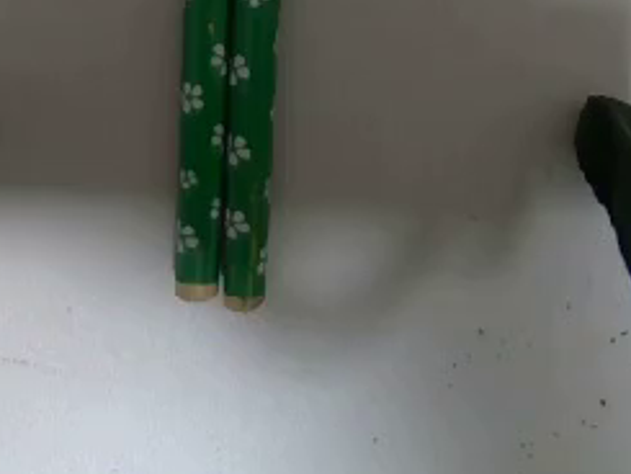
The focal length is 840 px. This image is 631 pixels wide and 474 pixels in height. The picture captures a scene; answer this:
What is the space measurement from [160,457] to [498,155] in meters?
0.09

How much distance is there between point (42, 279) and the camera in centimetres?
15.1

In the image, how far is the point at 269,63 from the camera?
136mm

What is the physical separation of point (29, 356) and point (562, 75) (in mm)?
108

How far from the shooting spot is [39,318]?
0.506 ft

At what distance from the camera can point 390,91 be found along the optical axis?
0.15 meters

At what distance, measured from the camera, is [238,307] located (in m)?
0.15

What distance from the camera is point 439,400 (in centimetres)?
16.9

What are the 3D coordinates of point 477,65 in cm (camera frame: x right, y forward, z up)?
(2.7, 14.6, 2.9)

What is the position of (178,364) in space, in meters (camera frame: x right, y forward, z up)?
(-0.026, 0.161, -0.024)

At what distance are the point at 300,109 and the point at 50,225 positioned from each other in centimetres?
4.9

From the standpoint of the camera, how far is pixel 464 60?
145 millimetres

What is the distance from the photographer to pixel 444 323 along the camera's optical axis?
16.3 centimetres

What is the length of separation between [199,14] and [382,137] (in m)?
0.04

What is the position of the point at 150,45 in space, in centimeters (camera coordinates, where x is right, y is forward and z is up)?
(-2.8, 13.8, 3.2)

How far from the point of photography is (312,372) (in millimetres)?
164

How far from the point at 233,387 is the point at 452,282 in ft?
0.15

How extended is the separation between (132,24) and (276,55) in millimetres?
25
